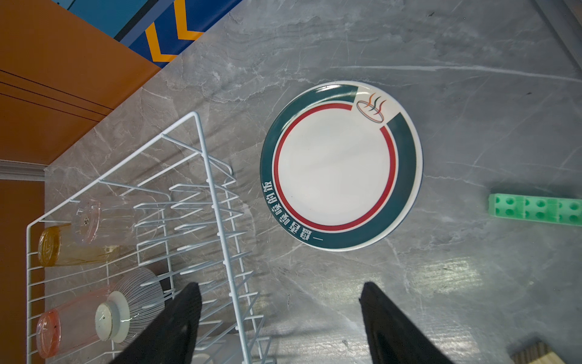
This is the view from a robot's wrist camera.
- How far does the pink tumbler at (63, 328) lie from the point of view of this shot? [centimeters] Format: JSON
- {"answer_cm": 31.3}
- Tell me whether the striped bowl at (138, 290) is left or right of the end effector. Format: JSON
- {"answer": "left"}
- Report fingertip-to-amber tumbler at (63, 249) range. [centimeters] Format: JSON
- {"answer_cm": 44.7}
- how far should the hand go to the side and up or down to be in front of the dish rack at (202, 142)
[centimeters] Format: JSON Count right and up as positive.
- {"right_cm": -8.3, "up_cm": 2.1}
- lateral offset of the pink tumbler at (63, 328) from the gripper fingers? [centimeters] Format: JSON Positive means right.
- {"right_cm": -33.7}
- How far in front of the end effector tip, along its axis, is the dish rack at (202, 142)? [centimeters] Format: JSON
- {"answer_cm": 14.4}
